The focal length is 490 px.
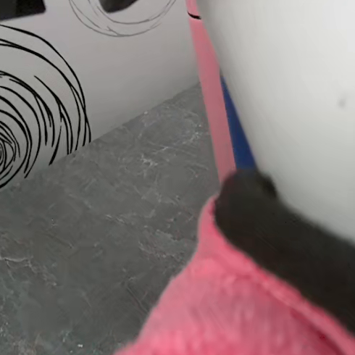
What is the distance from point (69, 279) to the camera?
48.3cm

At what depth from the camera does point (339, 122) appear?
66mm

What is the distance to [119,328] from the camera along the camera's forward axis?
0.426 metres

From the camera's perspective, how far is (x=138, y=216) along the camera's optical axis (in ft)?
1.735

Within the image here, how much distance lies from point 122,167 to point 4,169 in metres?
0.189

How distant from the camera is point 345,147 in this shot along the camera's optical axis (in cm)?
6.7

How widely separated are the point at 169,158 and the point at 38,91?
21.9cm

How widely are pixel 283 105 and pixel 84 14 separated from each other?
0.650 meters

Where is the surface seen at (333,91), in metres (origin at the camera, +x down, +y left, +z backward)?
(-0.011, -0.022, -0.065)

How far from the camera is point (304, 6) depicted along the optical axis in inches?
2.55

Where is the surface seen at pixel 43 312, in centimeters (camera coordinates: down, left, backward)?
(10.6, 11.7, -45.9)

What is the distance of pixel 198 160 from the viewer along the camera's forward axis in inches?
22.88

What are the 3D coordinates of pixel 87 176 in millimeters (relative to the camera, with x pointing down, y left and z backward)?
(-6, 110, -608)

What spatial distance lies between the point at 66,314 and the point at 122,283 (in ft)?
0.172

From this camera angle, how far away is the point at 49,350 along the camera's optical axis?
427mm

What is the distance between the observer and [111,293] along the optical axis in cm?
45.6
